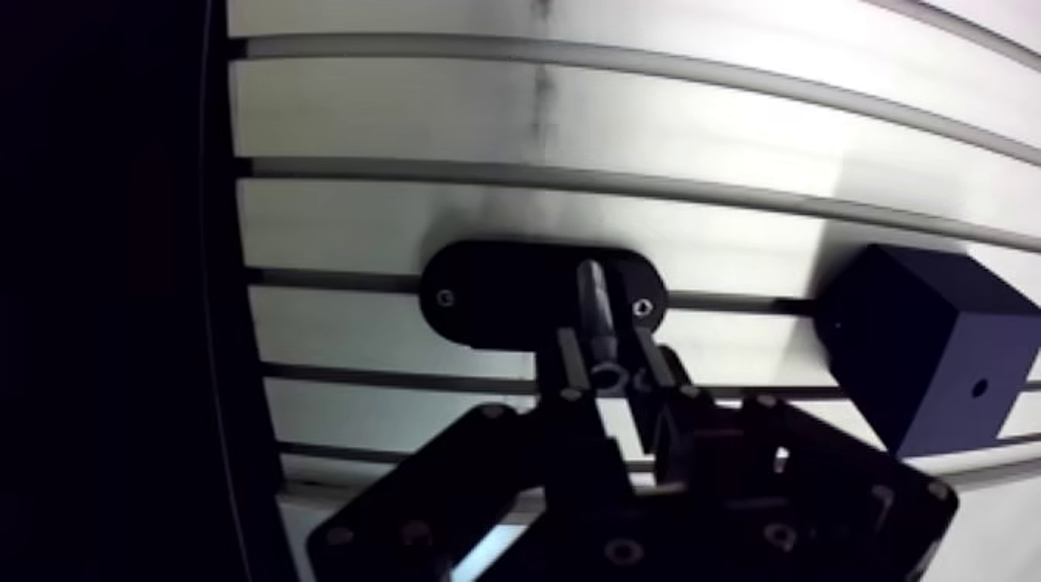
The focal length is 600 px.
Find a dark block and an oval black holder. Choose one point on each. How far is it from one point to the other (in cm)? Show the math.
Dark block: at (927, 324), depth ≈ 19.8 cm
Oval black holder: at (496, 285), depth ≈ 23.8 cm
Offset across the image ≈ 17.8 cm
Depth offset = 23.8 − 19.8 = 4.0 cm
Total distance = √(offset across the image² + depth offset²) = √(17.8² + 4.0²) = 18.2 cm
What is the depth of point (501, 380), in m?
0.277
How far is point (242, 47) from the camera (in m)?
0.210
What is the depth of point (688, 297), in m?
0.262
